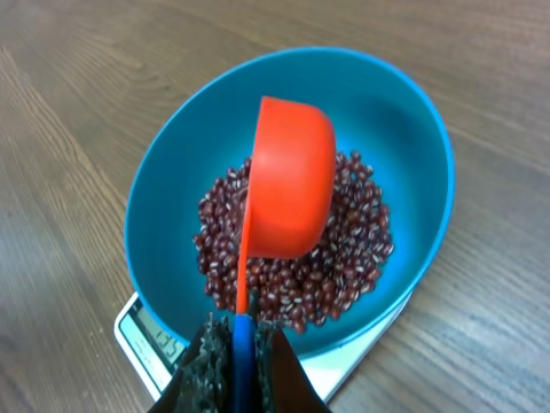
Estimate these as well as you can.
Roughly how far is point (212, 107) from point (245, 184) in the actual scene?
2 inches
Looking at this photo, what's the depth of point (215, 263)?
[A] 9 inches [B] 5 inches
A
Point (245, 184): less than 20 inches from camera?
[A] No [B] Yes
B
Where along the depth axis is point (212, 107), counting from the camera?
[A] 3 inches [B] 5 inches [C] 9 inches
C
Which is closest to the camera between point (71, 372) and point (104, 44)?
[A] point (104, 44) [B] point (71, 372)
B
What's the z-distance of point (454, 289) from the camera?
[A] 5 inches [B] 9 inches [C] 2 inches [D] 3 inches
B
